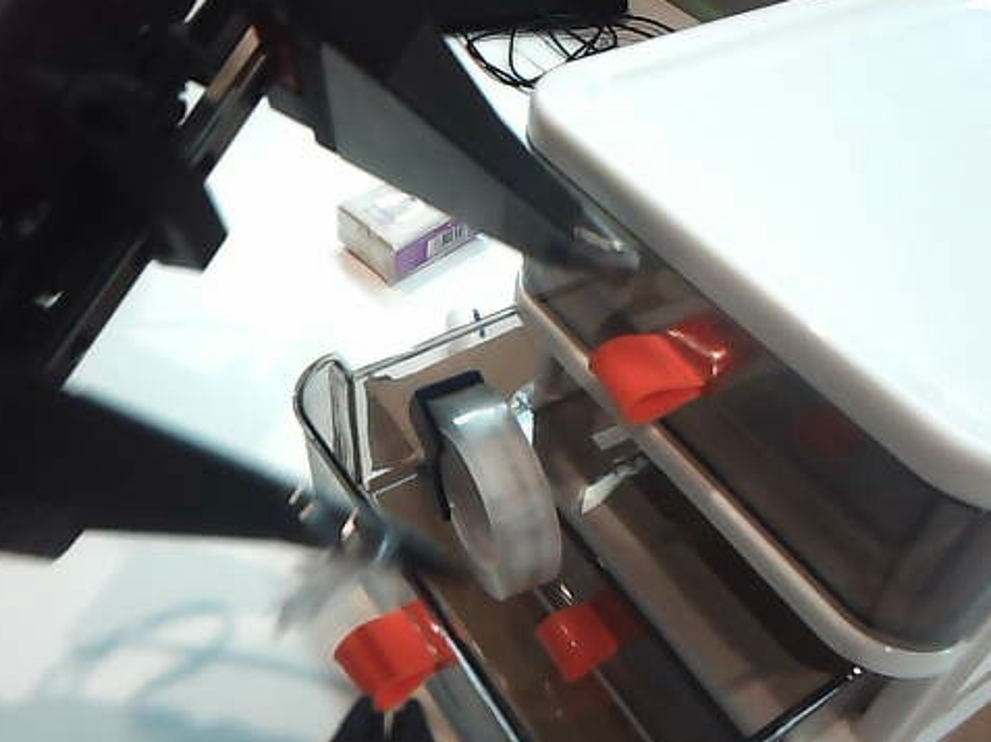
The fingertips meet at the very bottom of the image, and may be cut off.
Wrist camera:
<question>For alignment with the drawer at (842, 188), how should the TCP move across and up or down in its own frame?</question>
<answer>7.3 cm right and 1.9 cm up</answer>
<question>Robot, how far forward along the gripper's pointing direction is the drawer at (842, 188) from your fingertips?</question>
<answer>10.5 cm</answer>
